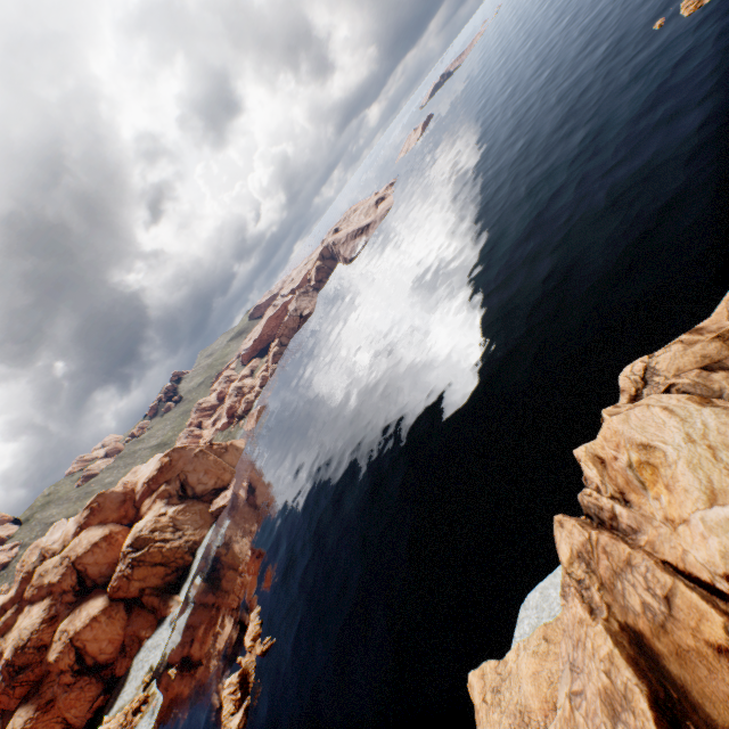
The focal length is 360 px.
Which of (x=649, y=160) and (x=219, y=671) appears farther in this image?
(x=219, y=671)

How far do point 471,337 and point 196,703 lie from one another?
216 ft

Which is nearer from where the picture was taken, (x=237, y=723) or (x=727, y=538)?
(x=727, y=538)

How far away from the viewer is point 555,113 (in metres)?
68.4

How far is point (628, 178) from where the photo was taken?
137 feet

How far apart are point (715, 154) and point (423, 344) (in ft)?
124

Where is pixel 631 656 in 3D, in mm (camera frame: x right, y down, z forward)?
(7740, 8467, 10562)

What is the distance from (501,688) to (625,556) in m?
16.1

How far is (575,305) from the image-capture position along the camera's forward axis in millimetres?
37281

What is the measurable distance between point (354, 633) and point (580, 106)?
83905mm

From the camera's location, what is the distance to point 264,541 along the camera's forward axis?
6525cm

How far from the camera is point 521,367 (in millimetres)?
38594

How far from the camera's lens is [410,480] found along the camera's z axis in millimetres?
42656

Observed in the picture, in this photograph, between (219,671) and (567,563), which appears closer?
(567,563)

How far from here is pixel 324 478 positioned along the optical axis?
60438mm

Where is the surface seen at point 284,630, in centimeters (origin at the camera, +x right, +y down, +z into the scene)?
(-1012, 3352, 4594)

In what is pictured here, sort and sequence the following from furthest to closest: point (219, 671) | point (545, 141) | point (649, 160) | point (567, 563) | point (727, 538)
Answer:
point (545, 141) > point (219, 671) > point (649, 160) > point (567, 563) > point (727, 538)

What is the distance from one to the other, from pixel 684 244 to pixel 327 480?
172 feet

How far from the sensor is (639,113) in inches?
1853

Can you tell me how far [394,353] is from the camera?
65.8 metres

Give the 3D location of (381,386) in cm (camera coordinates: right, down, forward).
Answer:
(284, 382, 6272)

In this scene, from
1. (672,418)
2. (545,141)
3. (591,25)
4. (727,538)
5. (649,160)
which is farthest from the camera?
(591,25)

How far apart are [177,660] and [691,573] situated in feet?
284
